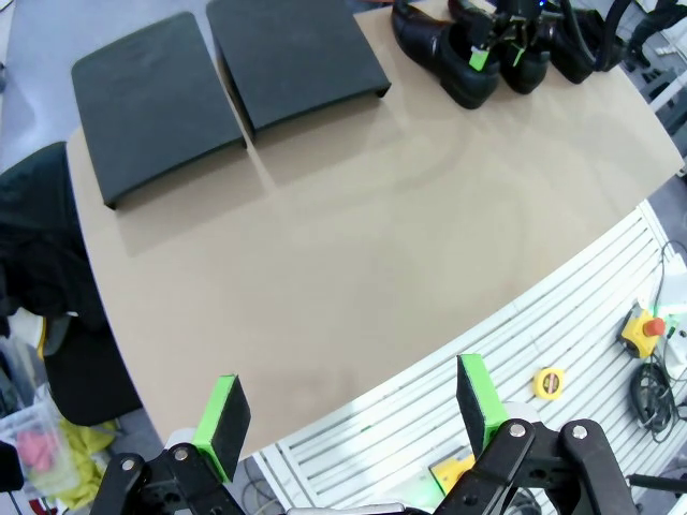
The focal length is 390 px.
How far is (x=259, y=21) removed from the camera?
1.649 ft

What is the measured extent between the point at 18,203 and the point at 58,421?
2.861 ft

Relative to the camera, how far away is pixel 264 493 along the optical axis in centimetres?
108.6

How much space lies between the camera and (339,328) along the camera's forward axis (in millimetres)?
503

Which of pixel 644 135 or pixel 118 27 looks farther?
pixel 118 27

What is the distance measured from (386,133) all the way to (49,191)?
29.46 inches

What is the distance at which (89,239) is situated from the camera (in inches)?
19.64

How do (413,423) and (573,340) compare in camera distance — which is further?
(573,340)

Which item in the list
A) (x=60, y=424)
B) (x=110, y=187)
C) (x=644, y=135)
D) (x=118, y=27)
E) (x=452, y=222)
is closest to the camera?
(x=110, y=187)

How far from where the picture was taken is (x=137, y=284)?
0.49 meters

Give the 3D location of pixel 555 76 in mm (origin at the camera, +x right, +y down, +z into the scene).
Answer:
(446, -392, 671)

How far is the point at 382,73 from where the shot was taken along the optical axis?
53.8 cm

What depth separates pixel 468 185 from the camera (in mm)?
577

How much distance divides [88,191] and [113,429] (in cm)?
109.3

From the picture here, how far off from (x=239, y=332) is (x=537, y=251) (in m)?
0.46

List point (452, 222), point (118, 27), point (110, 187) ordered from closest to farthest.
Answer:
point (110, 187)
point (452, 222)
point (118, 27)

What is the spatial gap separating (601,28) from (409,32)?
49.6 cm

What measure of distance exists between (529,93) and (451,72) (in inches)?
7.87

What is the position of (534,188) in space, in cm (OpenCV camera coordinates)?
(31.7, -12.5, 58.9)

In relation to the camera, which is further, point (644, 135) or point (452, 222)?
point (644, 135)

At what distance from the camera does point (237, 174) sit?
0.55 metres

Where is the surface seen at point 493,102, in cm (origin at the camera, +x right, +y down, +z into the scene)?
(27.0, -29.0, 62.8)

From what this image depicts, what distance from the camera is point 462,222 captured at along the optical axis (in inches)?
22.00
